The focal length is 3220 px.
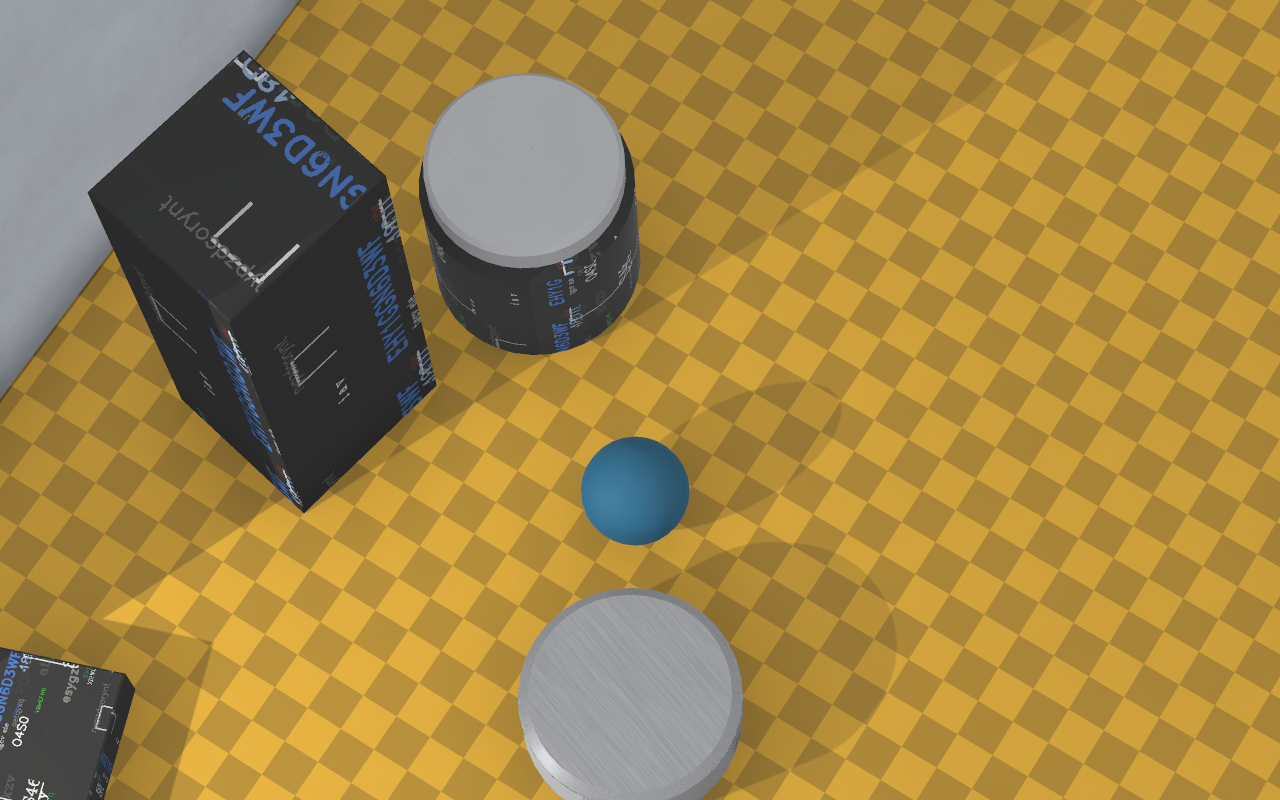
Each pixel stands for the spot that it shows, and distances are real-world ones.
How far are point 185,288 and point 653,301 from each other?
25.9cm

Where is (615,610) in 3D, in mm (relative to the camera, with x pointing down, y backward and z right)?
(80, -1225, -9)

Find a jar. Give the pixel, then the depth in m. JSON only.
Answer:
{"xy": [531, 213], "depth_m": 1.214}

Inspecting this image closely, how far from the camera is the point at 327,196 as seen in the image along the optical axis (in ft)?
3.627

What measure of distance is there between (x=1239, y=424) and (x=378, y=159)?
367 mm

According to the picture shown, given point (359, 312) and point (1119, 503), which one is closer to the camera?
point (359, 312)

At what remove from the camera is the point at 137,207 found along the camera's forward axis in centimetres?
110.6

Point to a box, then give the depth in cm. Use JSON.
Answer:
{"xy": [270, 278], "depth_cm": 109.5}

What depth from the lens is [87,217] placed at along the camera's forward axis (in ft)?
4.254

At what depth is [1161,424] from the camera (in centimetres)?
128.3

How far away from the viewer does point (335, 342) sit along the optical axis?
1179 millimetres

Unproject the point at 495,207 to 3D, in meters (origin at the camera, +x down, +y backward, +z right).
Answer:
(-0.073, -1.215, -0.054)

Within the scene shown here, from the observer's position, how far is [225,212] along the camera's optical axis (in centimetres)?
110.5

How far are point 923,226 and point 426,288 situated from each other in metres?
0.204

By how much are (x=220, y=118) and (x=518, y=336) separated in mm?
201

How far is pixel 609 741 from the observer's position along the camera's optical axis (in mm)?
1207

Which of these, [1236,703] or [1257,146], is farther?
[1257,146]

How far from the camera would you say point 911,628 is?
1.256 m
